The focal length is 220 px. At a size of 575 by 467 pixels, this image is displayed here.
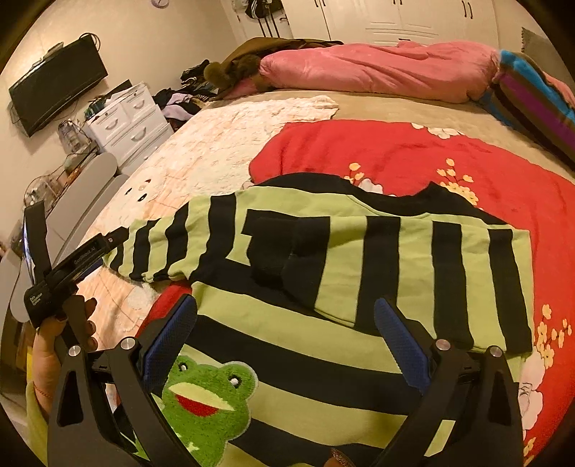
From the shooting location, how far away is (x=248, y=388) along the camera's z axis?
0.17 m

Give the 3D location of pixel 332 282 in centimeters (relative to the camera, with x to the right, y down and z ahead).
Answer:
(5.0, 4.9, 22.6)

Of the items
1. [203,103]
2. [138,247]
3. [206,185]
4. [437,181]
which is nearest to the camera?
[437,181]

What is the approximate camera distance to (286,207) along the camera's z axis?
30.3 centimetres

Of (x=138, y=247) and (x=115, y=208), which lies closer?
(x=138, y=247)

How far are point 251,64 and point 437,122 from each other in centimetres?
78.6

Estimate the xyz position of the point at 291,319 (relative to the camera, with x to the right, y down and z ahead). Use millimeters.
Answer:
(6, 85, 213)

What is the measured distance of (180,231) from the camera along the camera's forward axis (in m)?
0.33

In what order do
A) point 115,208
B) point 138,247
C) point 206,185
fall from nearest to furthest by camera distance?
point 138,247
point 206,185
point 115,208

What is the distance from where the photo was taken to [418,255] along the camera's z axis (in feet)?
0.70

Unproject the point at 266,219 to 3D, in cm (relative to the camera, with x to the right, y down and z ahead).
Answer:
(-2.4, -2.0, 26.9)

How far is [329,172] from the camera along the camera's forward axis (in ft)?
1.15

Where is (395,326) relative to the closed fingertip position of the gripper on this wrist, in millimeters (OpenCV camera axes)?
(48, 3, -46)

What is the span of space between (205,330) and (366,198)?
25.8cm

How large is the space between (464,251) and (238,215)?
12.20 inches

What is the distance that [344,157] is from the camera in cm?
36.1

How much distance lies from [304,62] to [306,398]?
944mm

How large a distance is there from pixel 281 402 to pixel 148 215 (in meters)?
0.46

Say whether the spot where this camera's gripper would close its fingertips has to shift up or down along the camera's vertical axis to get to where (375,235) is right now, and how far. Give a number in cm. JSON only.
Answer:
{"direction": "up", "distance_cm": 3.8}

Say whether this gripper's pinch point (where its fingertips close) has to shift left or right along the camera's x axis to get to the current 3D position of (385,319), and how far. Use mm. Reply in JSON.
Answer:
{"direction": "right", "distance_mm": 48}

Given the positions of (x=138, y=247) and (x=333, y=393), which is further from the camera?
(x=138, y=247)

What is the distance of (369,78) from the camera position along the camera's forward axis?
52.7cm

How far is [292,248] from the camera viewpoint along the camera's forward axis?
0.25 metres

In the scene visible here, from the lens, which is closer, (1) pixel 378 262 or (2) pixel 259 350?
(2) pixel 259 350

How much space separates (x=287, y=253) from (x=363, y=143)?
0.882ft

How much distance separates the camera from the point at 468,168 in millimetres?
273

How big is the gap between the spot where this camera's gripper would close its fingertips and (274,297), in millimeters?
107
